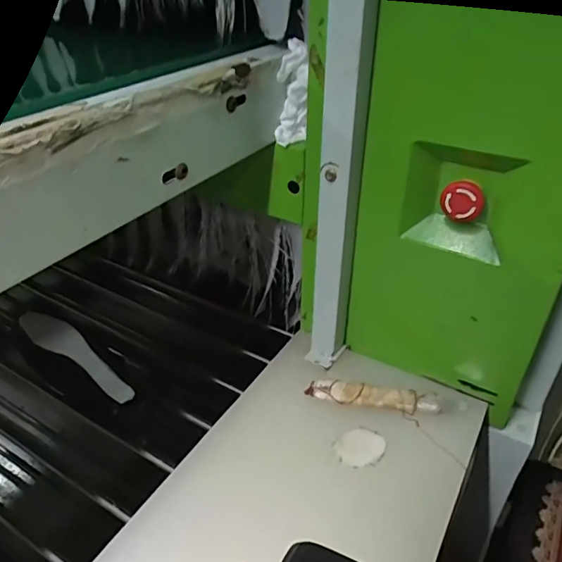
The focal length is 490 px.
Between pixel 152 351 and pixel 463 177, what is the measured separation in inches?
16.69

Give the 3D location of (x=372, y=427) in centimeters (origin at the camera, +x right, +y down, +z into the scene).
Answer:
(9.4, 14.9, 50.4)

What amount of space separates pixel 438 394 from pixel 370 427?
0.296ft

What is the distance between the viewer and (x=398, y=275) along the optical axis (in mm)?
507

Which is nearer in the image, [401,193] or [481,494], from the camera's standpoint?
[401,193]

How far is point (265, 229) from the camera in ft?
1.999

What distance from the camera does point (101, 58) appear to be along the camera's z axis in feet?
2.044

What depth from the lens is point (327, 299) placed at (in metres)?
0.557

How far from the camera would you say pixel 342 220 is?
48.6cm

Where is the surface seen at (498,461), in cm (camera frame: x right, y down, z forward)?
(24.4, 20.3, 55.5)

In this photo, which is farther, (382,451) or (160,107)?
(382,451)

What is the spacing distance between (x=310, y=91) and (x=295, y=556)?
41.0cm

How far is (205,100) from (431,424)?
37.6 cm

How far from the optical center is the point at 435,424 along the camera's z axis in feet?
1.646

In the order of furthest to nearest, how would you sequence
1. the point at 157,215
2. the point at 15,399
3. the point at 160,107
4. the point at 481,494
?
the point at 15,399 > the point at 157,215 > the point at 481,494 > the point at 160,107

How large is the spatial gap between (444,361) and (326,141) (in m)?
0.279

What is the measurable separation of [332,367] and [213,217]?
0.809 feet

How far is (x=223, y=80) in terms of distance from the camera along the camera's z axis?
16.11 inches

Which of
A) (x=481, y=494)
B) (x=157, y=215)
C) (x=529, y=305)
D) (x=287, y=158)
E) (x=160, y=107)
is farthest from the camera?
(x=157, y=215)

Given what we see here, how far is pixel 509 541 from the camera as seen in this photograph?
0.661 meters

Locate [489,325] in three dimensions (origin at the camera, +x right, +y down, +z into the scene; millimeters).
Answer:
(208, 45, 492)

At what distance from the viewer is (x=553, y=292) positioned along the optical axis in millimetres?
436

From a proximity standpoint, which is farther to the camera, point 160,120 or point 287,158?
point 287,158
